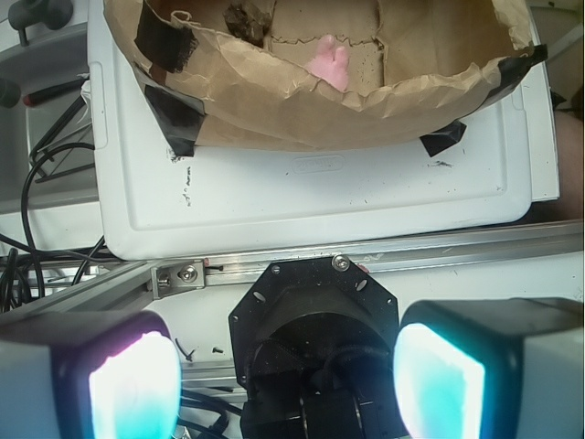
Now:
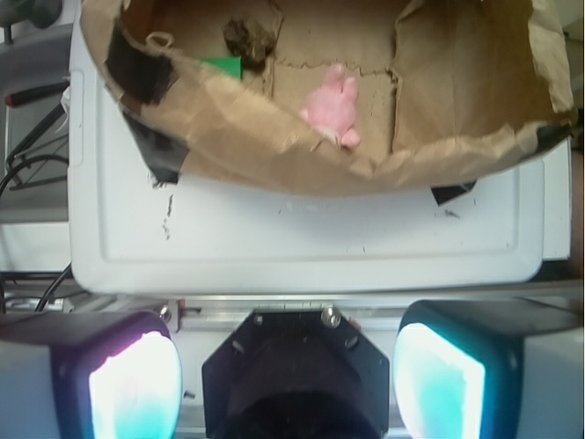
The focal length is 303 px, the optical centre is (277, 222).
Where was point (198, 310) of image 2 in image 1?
[221, 268]
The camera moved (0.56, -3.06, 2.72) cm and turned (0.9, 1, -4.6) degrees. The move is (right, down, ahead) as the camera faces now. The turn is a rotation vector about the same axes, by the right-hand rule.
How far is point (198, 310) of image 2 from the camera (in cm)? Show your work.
Match in image 1: (221, 268)
Lens distortion: small
With the camera's turn undone = (221, 268) rotated by (-0.9, -1, 4.6) degrees = (212, 268)
Shift in y = 268 - 310 = -42 px
Pixels from centre = 268 - 222 = 46 px
Depth = (focal length * move down - pixels from centre * move ahead) / shift = (303 * (-3.06) - 46 * 2.72) / (-42) = (-927.18 - 125.12) / (-42) = -1052.3 / (-42) = 25.1 cm
